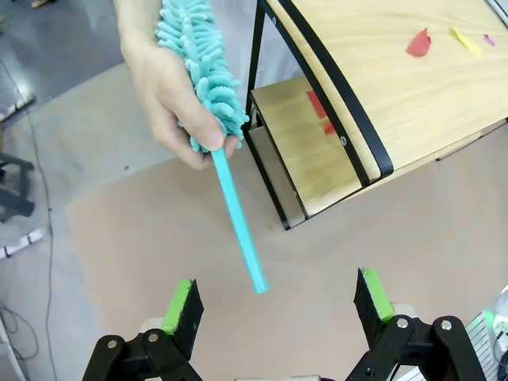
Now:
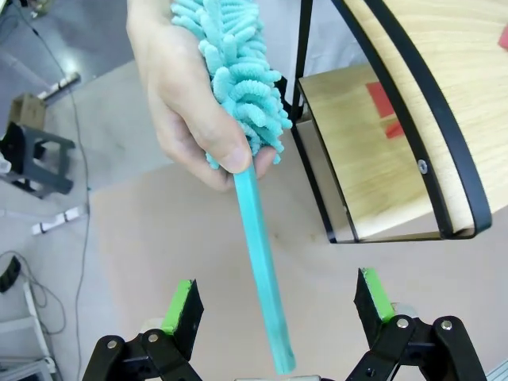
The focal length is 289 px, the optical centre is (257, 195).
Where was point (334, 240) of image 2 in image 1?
[288, 227]
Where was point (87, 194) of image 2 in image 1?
[49, 214]
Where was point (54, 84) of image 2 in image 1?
[11, 106]
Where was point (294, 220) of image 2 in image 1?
[253, 213]
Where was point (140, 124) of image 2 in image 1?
[96, 142]
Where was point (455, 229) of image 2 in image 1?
[370, 180]
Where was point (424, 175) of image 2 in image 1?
[345, 146]
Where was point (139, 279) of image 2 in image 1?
[117, 280]
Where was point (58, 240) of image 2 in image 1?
[23, 262]
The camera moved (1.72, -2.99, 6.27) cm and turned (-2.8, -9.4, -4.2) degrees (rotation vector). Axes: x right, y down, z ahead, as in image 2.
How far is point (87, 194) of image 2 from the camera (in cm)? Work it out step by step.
Same point in image 1: (49, 214)
Lens distortion: too large to triangulate
Estimated depth ≈ 148.0 cm
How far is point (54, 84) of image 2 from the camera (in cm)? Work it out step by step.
Same point in image 1: (11, 106)
Lens distortion: too large to triangulate
Estimated depth ≈ 164.2 cm
